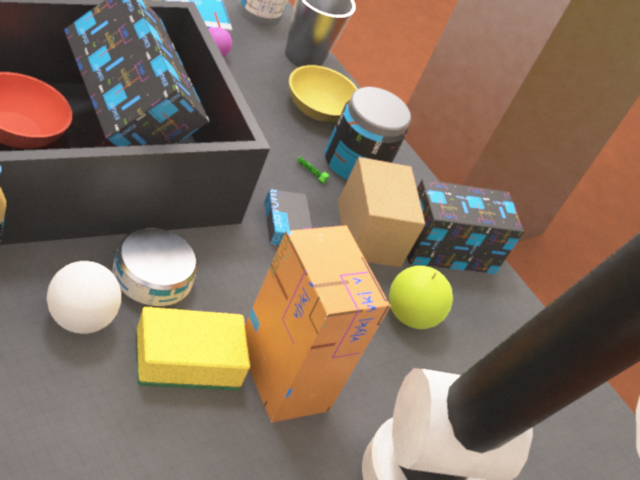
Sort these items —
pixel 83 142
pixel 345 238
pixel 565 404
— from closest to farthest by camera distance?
pixel 565 404 → pixel 345 238 → pixel 83 142

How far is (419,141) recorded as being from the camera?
2.378 meters

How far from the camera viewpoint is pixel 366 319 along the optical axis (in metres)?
0.876

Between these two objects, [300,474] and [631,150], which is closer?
[300,474]

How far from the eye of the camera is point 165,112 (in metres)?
1.013

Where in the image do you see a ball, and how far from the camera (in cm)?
(84, 297), 91.2 cm

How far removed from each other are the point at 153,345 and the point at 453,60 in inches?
58.05

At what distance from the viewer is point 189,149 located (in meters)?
1.010

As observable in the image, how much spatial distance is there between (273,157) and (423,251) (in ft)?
0.745

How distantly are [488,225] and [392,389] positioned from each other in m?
0.241

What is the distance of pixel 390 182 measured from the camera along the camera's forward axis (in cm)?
114.9

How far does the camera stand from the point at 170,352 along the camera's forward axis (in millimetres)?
927

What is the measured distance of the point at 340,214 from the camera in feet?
3.926

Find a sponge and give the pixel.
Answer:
(191, 349)

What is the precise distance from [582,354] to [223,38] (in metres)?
0.779

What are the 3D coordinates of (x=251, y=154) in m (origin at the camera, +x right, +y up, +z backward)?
(-0.073, 0.092, -1.048)

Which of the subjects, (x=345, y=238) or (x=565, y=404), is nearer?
(x=565, y=404)

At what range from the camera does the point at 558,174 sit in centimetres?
254.9

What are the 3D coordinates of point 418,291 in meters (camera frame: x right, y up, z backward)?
(0.107, -0.056, -1.065)
